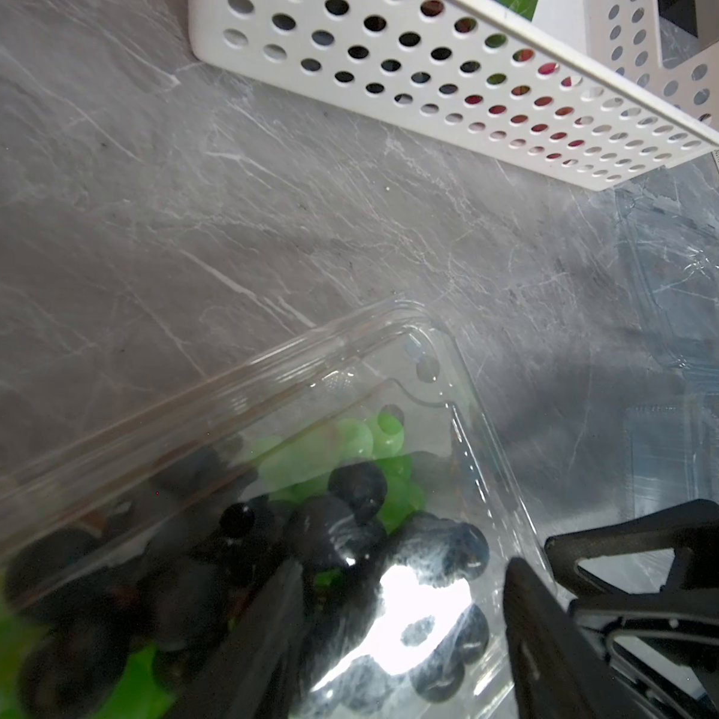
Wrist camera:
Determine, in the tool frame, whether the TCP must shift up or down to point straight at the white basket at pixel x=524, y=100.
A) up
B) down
A
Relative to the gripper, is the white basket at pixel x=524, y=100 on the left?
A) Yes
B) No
B
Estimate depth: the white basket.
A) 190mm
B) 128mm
A
